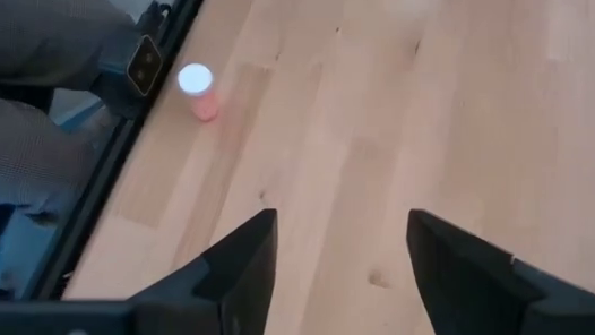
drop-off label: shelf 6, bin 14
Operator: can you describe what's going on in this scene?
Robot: two dark gripper fingers reach in from the bottom over a mostly empty light wood tabletop. a small pinkish bottle with a white cap stands near the left edge. past the dark table edge on the left there's some grey fabric and a dark device with a squarish face.
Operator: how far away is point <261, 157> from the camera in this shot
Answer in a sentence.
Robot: It's roughly 34.4 cm from the lens.
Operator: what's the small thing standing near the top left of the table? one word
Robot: bottle
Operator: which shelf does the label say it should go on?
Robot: shelf 6
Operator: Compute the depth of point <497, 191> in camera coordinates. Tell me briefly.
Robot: About 35.0 cm from the camera.
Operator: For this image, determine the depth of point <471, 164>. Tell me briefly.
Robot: 35.7 cm.
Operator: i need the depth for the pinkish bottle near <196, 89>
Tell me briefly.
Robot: Around 29.2 cm.
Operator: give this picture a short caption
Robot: gripper over a wooden tabletop
